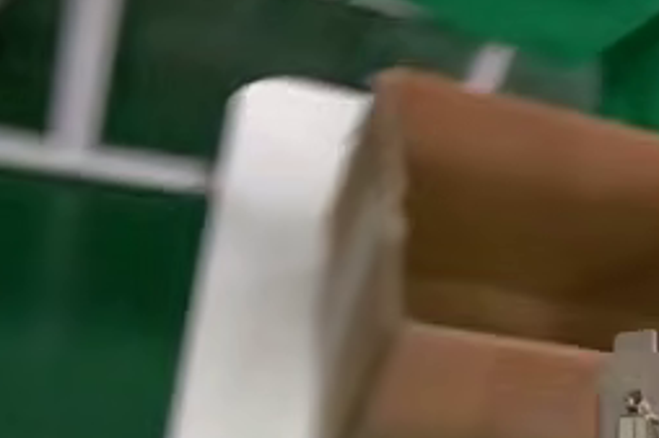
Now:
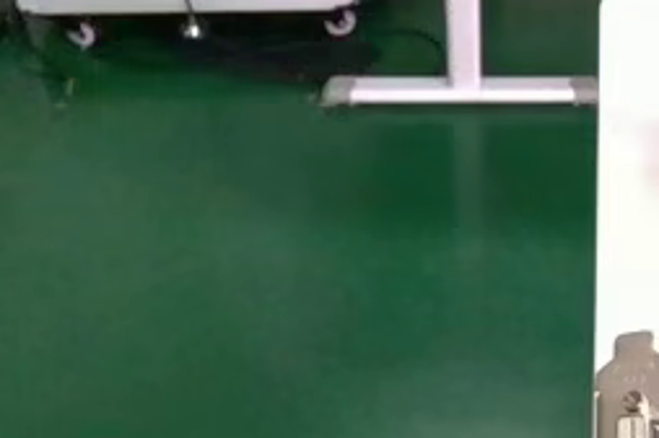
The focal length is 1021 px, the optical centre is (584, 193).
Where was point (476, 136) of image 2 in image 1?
[74, 210]
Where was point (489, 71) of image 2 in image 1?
[98, 140]
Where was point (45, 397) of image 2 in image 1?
out of view
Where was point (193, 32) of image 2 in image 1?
out of view
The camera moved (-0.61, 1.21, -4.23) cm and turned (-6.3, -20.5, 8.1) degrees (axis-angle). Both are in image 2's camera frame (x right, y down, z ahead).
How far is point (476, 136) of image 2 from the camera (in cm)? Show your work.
Match in image 1: (74, 210)
Lens distortion: small
Corrected for the turn = (74, 210) rotated by (6.3, 20.5, -8.1) degrees = (474, 141)
Disparity in y = 141 - 136 = 5 px, too small to triangulate
Estimated depth ≈ 191.4 cm
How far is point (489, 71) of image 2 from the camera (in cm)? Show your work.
Match in image 1: (98, 140)
Lens distortion: small
Corrected for the turn = (98, 140) rotated by (6.3, 20.5, -8.1) degrees = (483, 75)
Disparity in x = 483 - 489 = -6 px, too small to triangulate
Estimated depth ≈ 209.0 cm
